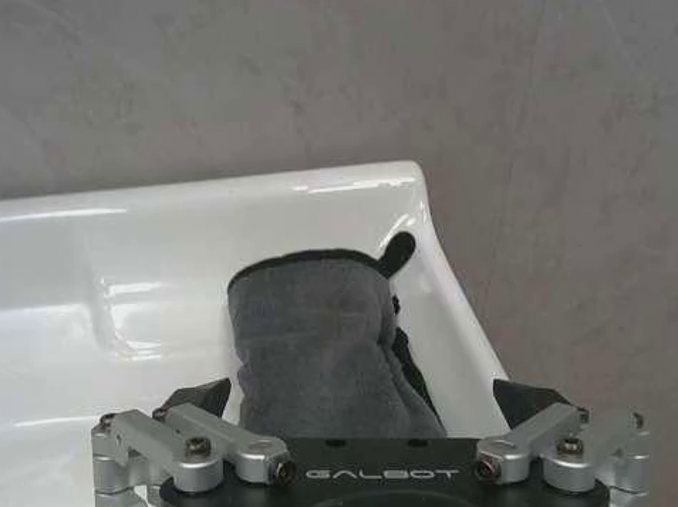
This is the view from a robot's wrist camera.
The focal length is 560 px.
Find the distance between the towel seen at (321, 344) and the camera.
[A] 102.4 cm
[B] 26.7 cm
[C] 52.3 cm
[B]
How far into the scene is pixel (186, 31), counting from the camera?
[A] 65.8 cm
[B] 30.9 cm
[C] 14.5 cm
[B]
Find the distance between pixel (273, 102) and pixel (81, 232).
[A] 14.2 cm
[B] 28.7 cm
[A]
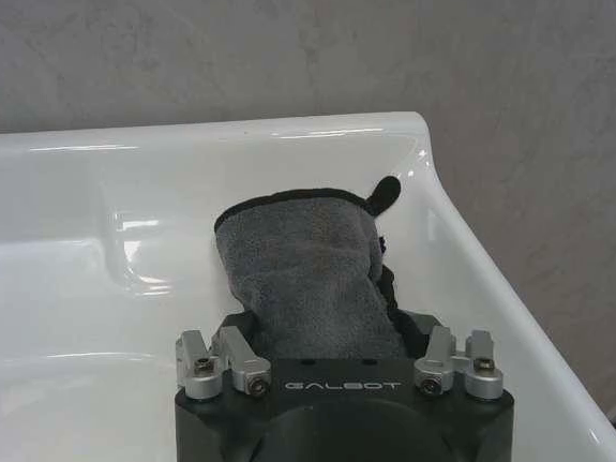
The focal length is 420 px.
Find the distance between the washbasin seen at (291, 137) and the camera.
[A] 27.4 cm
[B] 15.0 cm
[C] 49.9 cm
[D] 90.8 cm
[A]
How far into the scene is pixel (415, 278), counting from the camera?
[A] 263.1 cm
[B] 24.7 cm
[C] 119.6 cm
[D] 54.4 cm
[B]
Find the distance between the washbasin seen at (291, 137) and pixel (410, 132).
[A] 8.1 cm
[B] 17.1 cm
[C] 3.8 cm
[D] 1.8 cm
[A]
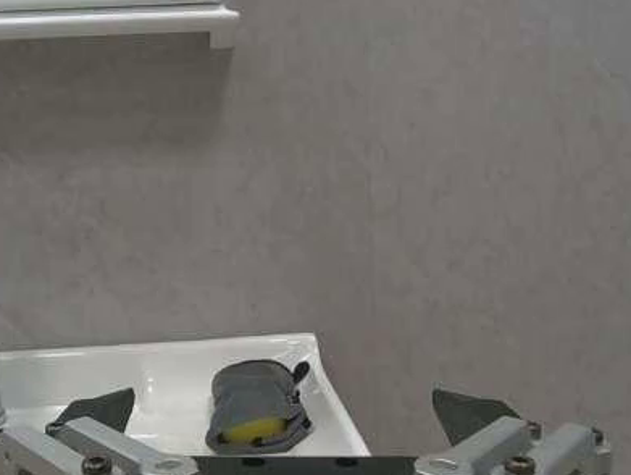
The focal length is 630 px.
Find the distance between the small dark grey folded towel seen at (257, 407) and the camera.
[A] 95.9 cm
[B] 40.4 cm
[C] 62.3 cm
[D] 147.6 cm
[C]
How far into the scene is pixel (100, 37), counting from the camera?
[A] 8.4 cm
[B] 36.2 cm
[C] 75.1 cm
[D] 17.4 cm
[C]
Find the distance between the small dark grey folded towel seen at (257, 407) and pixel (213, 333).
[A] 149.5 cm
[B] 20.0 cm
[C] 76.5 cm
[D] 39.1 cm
[B]
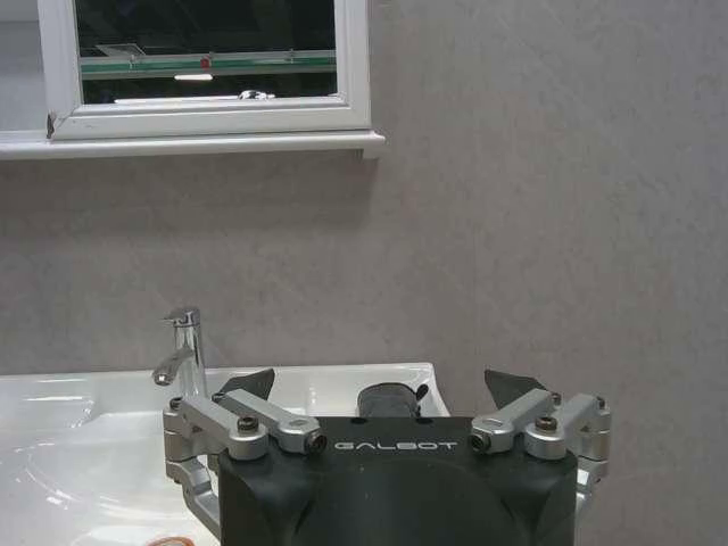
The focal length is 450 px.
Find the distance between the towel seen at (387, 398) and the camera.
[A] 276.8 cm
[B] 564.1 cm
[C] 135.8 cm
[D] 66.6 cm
[D]
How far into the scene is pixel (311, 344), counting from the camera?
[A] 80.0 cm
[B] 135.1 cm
[A]
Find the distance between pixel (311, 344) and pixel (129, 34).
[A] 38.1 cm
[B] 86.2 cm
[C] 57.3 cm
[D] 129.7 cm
[C]
